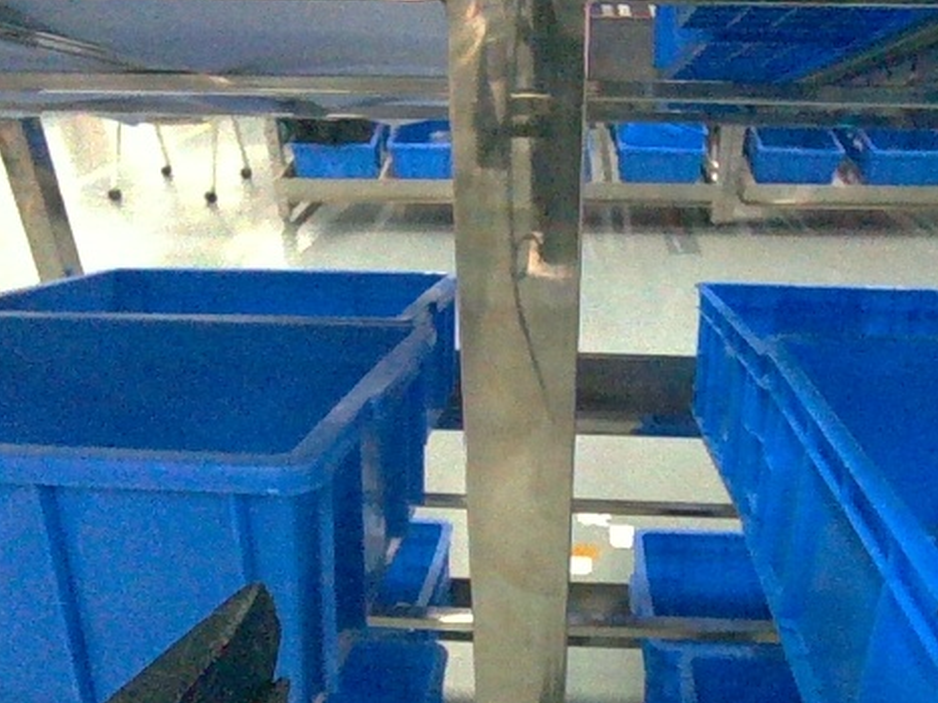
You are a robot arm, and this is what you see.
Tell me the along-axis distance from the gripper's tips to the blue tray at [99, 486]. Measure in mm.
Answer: Approximately 249 mm.
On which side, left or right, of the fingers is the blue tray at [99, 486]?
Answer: Left!
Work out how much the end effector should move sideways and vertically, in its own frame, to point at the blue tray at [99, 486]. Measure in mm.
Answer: Left by 223 mm, then down by 152 mm.
